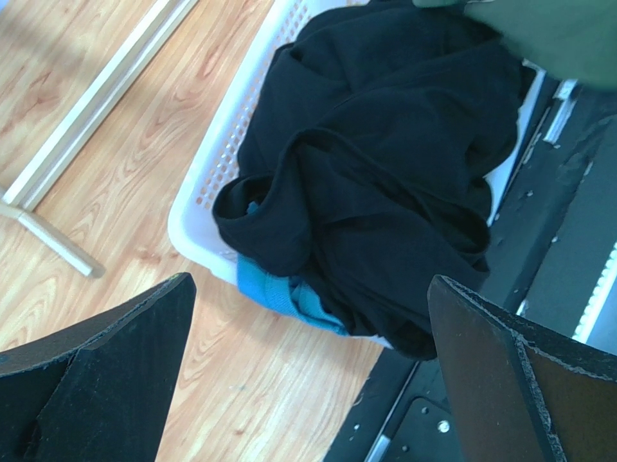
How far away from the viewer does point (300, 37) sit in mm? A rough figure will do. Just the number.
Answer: 379
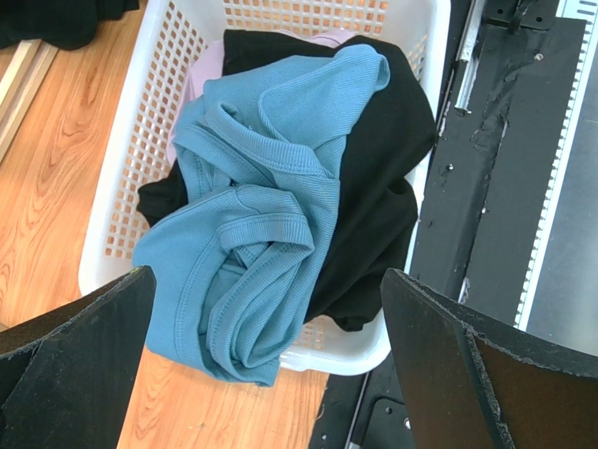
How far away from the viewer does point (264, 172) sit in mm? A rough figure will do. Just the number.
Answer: 293
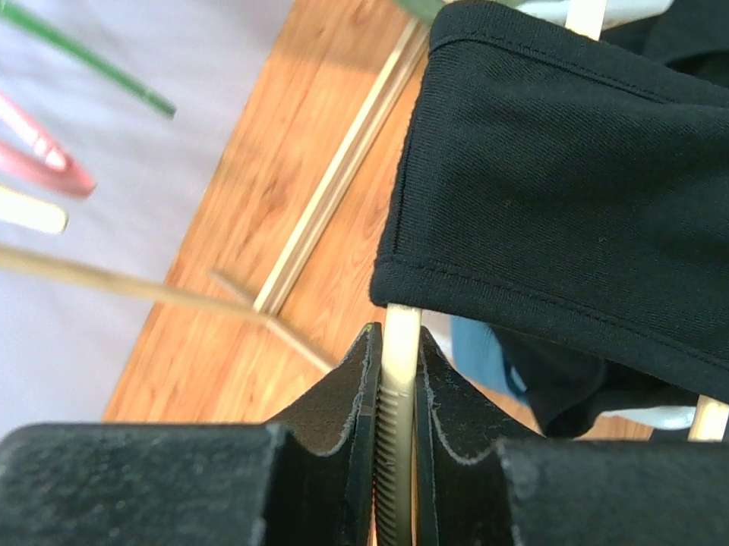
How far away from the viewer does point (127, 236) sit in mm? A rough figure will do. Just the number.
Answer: 748
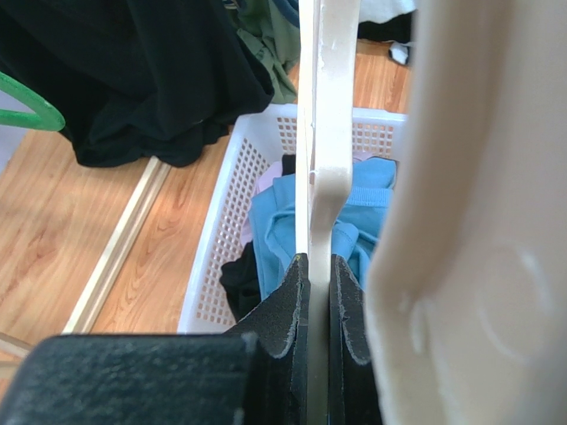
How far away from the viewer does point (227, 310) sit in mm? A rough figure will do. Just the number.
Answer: 513
